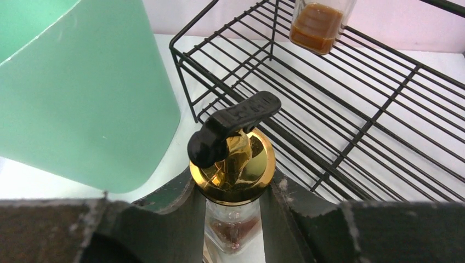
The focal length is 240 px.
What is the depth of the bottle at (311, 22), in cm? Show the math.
Actual size ~ 5.8 cm
Endpoints: (293, 19), (343, 28)
Size in pixels = sqrt((343 - 293)**2 + (28 - 19)**2) = 51 px
Depth = focal length * actual size / size in pixels = 240 * 5.8 / 51 = 27.3 cm
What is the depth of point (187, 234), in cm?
7.6
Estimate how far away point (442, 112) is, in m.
0.393
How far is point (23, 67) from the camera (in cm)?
14.0
